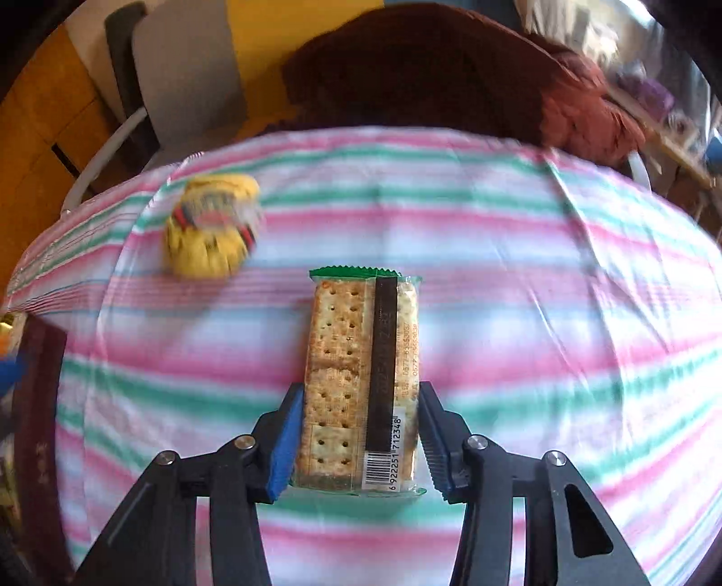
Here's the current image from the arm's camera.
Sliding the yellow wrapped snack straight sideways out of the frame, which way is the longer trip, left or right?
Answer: right
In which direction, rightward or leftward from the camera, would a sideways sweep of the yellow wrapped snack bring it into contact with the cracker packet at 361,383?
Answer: rightward
